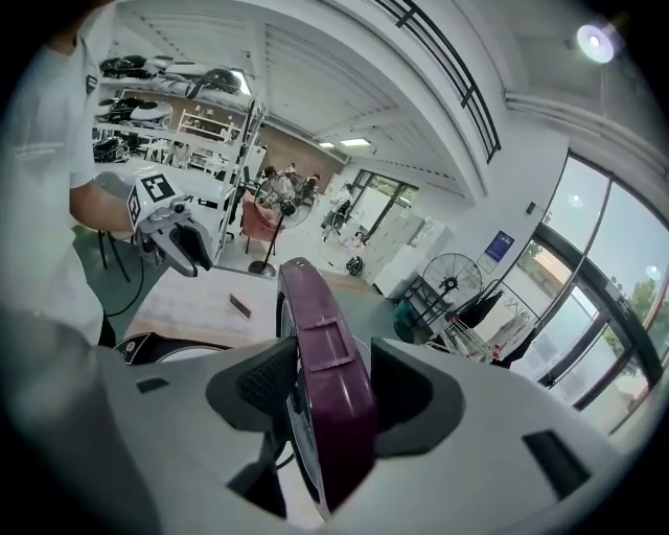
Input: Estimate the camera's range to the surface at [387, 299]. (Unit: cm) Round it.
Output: Close to 295 cm.
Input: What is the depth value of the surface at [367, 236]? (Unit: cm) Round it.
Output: The depth is 470 cm.
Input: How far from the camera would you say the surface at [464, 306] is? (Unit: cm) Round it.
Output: About 207 cm from the camera.
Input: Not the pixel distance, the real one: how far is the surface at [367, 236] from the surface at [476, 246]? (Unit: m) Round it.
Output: Best guess: 2.98 m.
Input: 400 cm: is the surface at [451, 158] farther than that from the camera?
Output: No.
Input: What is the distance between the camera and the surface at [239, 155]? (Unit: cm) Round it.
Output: Approximately 104 cm.
